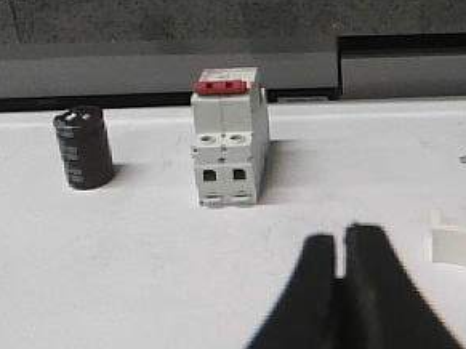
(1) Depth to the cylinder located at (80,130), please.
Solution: 48.5 centimeters
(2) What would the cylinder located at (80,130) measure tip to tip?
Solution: 5.2 centimeters
